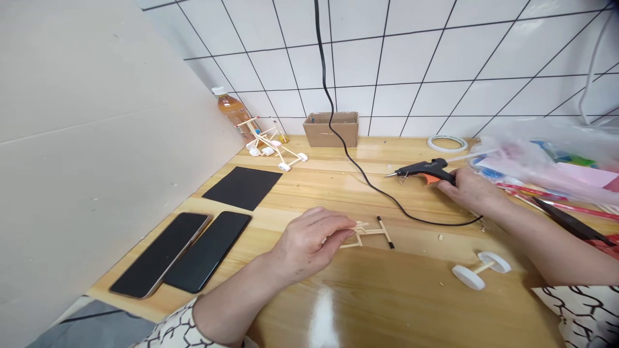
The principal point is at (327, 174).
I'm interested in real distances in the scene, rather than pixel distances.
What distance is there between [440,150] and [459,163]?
0.063 m

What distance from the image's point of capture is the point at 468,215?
278 millimetres

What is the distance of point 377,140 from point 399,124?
0.267 feet

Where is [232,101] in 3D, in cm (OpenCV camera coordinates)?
(-24.7, -25.1, 39.4)

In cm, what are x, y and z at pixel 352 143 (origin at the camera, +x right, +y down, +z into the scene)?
(7.6, -12.1, 44.5)

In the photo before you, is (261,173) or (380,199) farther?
(261,173)

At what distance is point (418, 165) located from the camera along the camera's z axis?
33.2 centimetres

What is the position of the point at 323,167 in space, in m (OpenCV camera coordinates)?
(-0.009, -0.025, 0.408)

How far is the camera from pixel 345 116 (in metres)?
0.431

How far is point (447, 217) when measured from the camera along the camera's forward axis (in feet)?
0.915

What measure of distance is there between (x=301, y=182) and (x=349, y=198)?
0.129m

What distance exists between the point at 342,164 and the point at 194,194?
396mm

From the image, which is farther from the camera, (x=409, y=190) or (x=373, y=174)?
(x=373, y=174)

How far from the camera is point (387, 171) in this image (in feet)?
1.237

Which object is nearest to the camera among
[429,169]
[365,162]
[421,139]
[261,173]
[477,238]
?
[477,238]

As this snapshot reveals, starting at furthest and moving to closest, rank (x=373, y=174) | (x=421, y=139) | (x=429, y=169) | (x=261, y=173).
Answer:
(x=261, y=173) > (x=421, y=139) > (x=373, y=174) > (x=429, y=169)

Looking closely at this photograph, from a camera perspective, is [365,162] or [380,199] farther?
[365,162]

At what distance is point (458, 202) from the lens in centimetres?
25.1

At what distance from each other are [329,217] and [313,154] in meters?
0.323

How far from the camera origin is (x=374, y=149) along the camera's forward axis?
44.9cm

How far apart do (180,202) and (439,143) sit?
0.719 m

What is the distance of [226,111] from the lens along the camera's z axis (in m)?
0.396

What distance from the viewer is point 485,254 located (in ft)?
0.719
